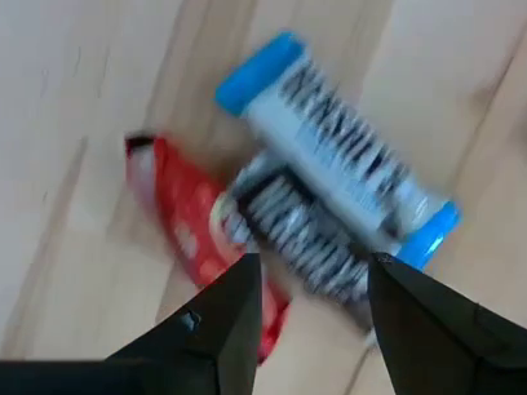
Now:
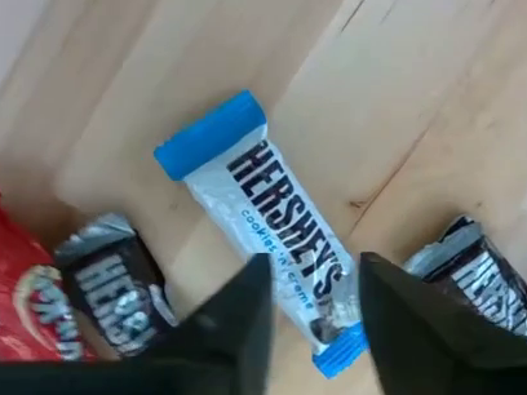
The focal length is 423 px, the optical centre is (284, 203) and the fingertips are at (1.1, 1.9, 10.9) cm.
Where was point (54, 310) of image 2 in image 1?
[238, 235]
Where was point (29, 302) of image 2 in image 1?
[219, 230]
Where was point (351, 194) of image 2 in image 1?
[476, 85]
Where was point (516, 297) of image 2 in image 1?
out of view
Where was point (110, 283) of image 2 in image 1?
[278, 205]
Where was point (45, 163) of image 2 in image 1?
[206, 118]
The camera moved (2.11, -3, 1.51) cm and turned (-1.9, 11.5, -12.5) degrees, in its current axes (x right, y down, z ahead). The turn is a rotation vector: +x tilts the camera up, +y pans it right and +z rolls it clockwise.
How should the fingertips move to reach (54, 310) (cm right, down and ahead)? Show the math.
Same point in image 1: (238, 235)
Lens distortion: small
Without the rotation = (238, 235) rotated by (1.9, -11.5, 12.5) degrees = (145, 201)
Shift in y = 201 - 310 = -109 px
Pixels from centre = 201 - 203 = -2 px
Depth = (focal length * move down - pixels from centre * move ahead) / shift = (423 * (-3) - (-2) * 1.51) / (-109) = (-1269 - (-3.02)) / (-109) = -1265.98 / (-109) = 11.6 cm
Right of the camera = (x - centre x) * depth / focal length = (54 - 284) * 11.6 / 423 = -6.3 cm
Down from the camera = (y - centre y) * depth / focal length = (310 - 203) * 11.6 / 423 = 2.9 cm
From the fingertips = (right, down, depth) - fingertips = (-6.3, 2.9, 11.6) - (1.1, 1.9, 10.9) = (-7.4, 1.0, 0.7) cm
If I closed now, would that point be between the fingertips? no
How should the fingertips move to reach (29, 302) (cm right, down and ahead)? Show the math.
Same point in image 1: (219, 230)
Lens distortion: small
Without the rotation = (219, 230) rotated by (1.9, -11.5, 12.5) degrees = (126, 192)
Shift in y = 192 - 302 = -110 px
Pixels from centre = 192 - 203 = -11 px
Depth = (focal length * move down - pixels from centre * move ahead) / shift = (423 * (-3) - (-11) * 1.51) / (-110) = (-1269 - (-16.61)) / (-110) = -1252.39 / (-110) = 11.4 cm
Right of the camera = (x - centre x) * depth / focal length = (29 - 284) * 11.4 / 423 = -6.9 cm
Down from the camera = (y - centre y) * depth / focal length = (302 - 203) * 11.4 / 423 = 2.7 cm
From the fingertips = (right, down, depth) - fingertips = (-6.9, 2.7, 11.4) - (1.1, 1.9, 10.9) = (-8.0, 0.8, 0.5) cm
If I closed now, would that point be between the fingertips? no
